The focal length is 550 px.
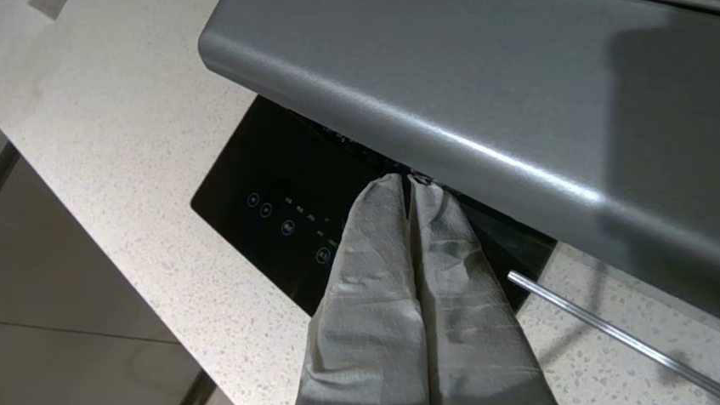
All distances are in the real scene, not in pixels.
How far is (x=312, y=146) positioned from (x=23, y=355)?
1.024m

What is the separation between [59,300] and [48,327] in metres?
0.075

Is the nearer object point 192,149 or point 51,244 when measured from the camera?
point 192,149

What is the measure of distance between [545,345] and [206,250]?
29.8cm

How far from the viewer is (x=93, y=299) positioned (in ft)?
3.808

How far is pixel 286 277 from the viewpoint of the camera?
42.4cm

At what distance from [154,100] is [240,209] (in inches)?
8.09

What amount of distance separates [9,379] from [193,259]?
94.5cm

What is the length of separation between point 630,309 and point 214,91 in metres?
0.415

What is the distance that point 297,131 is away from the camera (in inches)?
18.22

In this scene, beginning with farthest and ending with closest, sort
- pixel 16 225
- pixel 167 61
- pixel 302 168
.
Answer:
pixel 16 225 > pixel 167 61 > pixel 302 168

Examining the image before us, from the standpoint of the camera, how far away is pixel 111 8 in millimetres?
699

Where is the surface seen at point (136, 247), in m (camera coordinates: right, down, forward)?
(-0.221, 0.044, 0.536)

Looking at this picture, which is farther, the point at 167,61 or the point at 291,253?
the point at 167,61

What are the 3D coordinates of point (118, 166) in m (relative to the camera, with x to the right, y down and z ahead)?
(-0.262, -0.039, 0.590)

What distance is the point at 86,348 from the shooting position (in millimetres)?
1230

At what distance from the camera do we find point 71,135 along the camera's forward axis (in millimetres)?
658

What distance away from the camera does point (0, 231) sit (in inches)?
36.93

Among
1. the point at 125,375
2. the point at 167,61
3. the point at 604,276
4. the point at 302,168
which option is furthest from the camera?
the point at 125,375

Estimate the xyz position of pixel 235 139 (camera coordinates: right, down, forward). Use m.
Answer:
(-0.114, -0.058, 0.502)

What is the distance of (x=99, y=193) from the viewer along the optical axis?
1.951 feet

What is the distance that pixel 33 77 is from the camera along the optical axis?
0.757 m

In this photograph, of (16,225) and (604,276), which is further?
(16,225)
